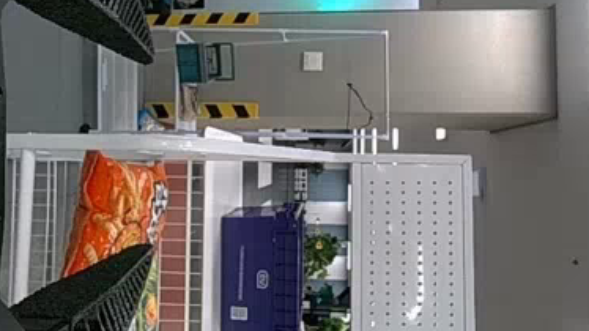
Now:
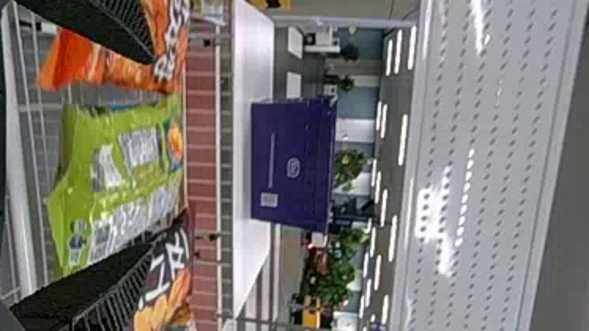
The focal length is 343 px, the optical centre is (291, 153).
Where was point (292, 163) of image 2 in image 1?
[260, 275]
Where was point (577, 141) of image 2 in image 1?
[526, 229]
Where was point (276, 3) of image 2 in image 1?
[245, 114]
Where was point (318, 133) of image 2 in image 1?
[285, 245]
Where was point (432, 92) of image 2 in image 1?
[367, 254]
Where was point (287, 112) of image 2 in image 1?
[255, 225]
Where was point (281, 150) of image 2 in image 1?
[250, 263]
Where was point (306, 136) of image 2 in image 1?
[274, 248]
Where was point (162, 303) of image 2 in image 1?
out of view
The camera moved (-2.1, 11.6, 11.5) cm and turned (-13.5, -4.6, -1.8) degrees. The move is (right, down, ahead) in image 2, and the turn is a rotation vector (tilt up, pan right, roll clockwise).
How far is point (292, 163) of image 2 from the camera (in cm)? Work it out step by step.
Match in image 1: (260, 275)
Lens distortion: small
Corrected for the turn = (260, 275) rotated by (13.5, 4.6, 1.8) degrees = (286, 189)
Disparity in y = 189 − 163 = 26 px
Pixels from centre = 189 − 153 = 36 px
Depth = (focal length × move down − pixels from centre × move ahead) ÷ disparity = (343 × 11.6 − 36 × 11.5) ÷ 26 = (3978.8 − 414) ÷ 26 = 3564.8 ÷ 26 = 137.1 cm
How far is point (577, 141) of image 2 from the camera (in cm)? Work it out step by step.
Match in image 1: (526, 229)
Lens distortion: small
Corrected for the turn = (526, 229) rotated by (13.5, 4.6, 1.8) degrees = (560, 157)
Disparity in x = 560 − 577 = -17 px
Pixels from centre = 560 − 291 = 269 px
Depth = (focal length × move right − pixels from centre × move ahead) ÷ disparity = (343 × (-2.1) − 269 × 11.5) ÷ (-17) = (-720.3 − 3093.5) ÷ (-17) = -3813.8 ÷ (-17) = 224.3 cm
